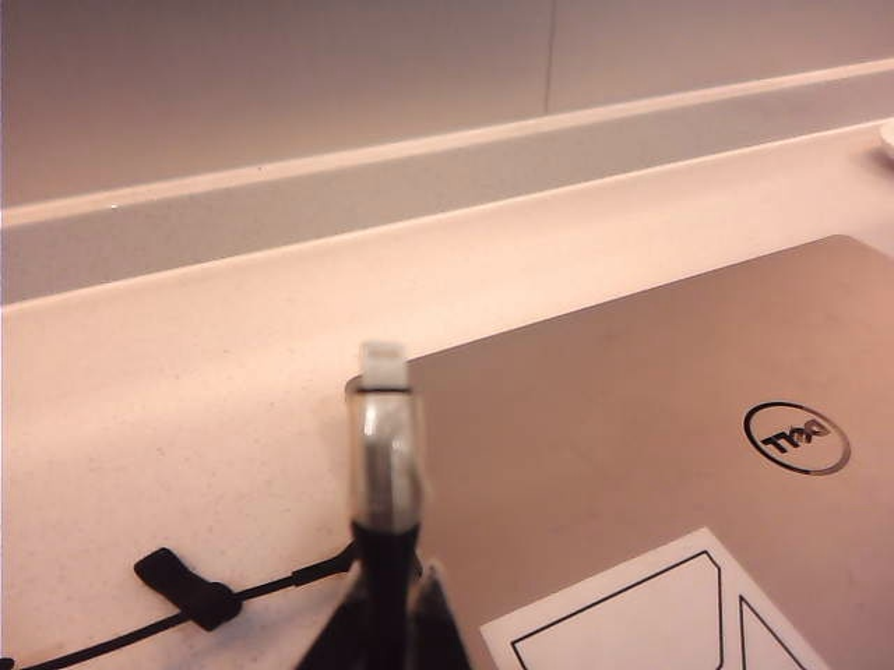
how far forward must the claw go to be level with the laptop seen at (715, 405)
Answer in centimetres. It's 16 centimetres.
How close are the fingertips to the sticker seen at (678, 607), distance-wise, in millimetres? Approximately 145 millimetres.
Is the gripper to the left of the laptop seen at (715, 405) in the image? yes
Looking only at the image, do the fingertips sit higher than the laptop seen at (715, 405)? No.
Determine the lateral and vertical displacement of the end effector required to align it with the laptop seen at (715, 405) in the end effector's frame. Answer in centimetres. It's 12 centimetres to the right and 8 centimetres down in the gripper's frame.
